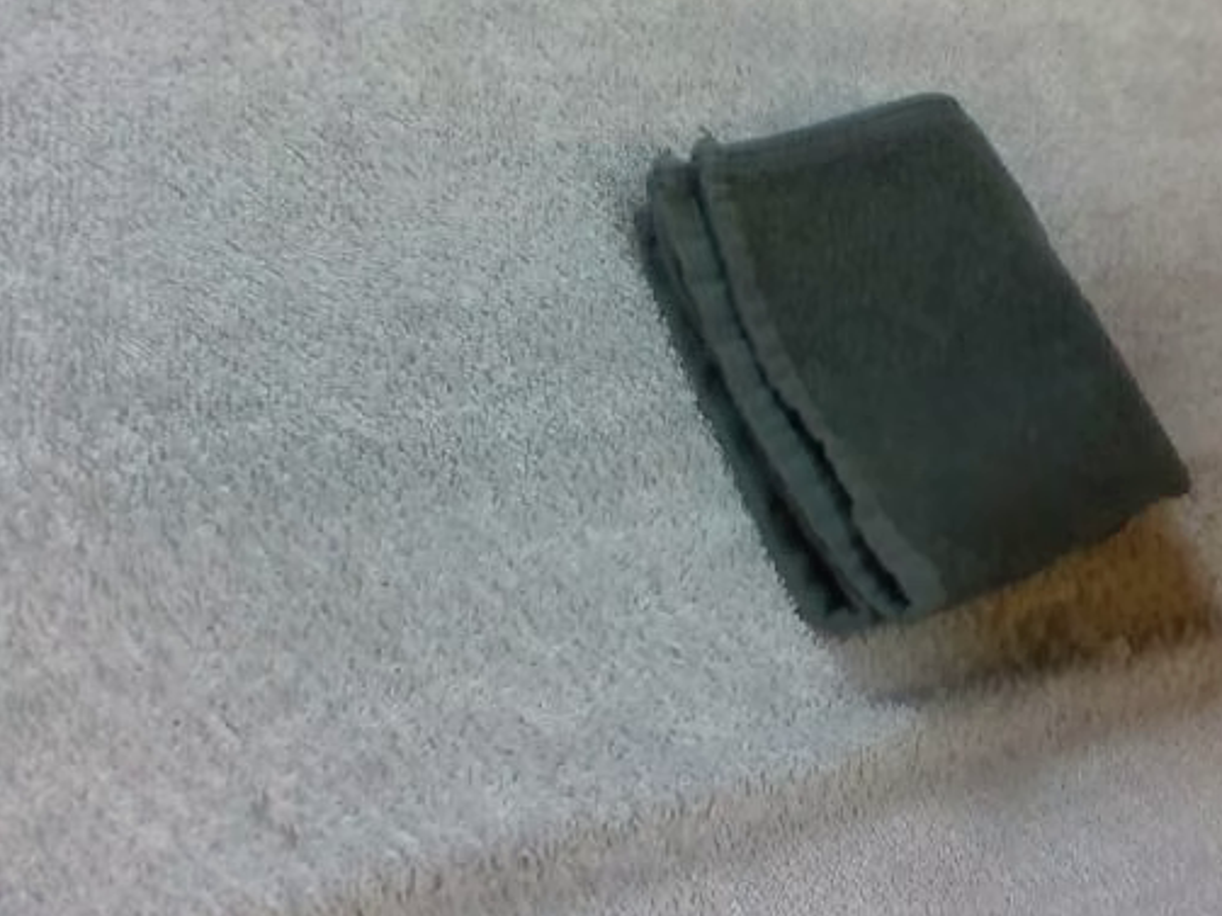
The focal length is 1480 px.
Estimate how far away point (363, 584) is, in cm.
32.4
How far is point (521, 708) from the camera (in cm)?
33.6
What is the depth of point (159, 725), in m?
0.29
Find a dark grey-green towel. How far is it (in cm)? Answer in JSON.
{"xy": [934, 426], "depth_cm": 42.0}
